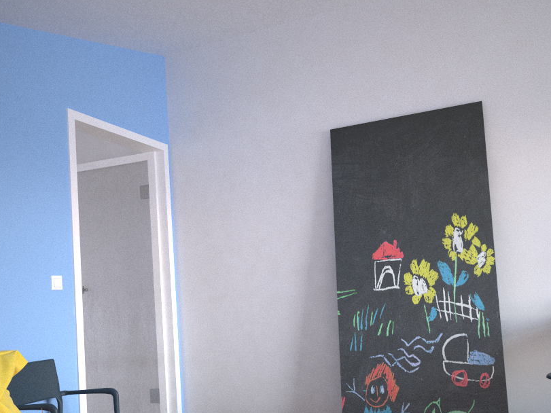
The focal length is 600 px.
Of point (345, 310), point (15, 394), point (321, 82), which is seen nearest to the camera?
point (15, 394)

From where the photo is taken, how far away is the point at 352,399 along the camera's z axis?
3.58 meters

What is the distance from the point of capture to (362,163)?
3892 mm

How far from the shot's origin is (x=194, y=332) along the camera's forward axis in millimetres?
4325

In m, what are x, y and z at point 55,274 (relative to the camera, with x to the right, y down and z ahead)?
(-1.24, 0.38, 3.35)

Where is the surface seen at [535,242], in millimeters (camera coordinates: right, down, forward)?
(1494, 206, 3465)

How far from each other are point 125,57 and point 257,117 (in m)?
1.00

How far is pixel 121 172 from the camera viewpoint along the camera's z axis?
4602 mm

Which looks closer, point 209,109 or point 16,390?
point 16,390

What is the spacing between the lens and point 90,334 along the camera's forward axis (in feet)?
14.9

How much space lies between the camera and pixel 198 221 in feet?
14.5

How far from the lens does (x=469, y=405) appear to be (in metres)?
3.30

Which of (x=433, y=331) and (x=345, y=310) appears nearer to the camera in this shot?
(x=433, y=331)

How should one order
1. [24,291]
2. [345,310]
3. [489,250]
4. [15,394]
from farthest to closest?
[345,310]
[489,250]
[24,291]
[15,394]

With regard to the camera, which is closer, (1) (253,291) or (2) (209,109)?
(1) (253,291)

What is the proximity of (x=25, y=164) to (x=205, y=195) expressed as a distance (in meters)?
1.43

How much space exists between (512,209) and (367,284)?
0.95m

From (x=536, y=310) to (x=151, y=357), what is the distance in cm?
262

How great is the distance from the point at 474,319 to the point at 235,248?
5.59 feet

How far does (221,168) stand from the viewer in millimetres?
4392

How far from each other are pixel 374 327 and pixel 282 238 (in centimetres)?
91

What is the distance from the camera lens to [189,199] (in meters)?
4.47

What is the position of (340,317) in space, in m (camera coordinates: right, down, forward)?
(0.41, 0.70, 3.73)
